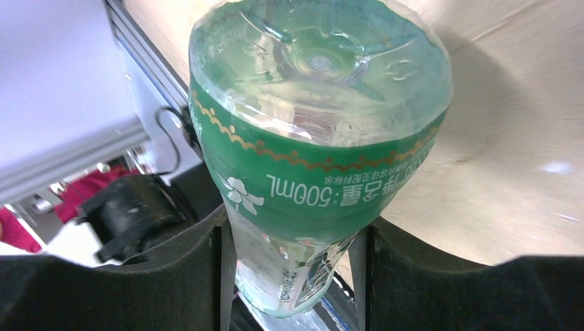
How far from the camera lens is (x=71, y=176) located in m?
0.574

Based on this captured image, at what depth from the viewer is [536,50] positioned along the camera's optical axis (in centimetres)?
10.1

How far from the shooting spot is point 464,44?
11.6cm

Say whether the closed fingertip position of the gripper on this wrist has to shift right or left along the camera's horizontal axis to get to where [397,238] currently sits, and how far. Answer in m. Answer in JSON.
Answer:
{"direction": "right", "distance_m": 0.032}

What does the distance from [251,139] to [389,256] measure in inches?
1.96

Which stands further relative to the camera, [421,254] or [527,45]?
[527,45]

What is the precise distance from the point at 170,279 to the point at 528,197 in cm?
14.3

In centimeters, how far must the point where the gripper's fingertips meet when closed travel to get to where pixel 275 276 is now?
4.7

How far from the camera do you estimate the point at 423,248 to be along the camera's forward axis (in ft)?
0.272

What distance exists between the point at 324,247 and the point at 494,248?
11.7cm

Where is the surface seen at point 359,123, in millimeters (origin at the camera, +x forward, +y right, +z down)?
(58, 12, -9)

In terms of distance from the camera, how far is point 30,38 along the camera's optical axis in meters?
0.380

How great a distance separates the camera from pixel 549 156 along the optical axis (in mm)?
114

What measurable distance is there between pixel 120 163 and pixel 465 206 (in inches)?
66.66

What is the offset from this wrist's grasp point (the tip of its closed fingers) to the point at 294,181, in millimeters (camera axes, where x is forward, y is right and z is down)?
(-89, 1, -13)

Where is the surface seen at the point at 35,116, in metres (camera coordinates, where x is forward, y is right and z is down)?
(0.472, -0.422, -0.085)

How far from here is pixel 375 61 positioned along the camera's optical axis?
0.229 ft

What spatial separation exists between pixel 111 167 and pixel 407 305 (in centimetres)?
173.3

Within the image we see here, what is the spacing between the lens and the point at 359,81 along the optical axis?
0.065 m

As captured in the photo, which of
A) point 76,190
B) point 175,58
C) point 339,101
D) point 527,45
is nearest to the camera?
point 339,101

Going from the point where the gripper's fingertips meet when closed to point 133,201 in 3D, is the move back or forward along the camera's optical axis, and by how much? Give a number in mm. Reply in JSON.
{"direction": "forward", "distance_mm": 140}

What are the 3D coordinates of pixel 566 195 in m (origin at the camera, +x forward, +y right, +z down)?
(0.116, 0.107, 0.010)

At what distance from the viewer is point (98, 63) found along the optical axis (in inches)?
18.59

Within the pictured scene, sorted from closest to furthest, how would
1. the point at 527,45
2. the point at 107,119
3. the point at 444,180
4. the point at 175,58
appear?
the point at 527,45 → the point at 444,180 → the point at 175,58 → the point at 107,119

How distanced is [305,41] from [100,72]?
0.544m

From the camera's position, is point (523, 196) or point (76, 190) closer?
point (523, 196)

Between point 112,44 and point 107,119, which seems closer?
point 112,44
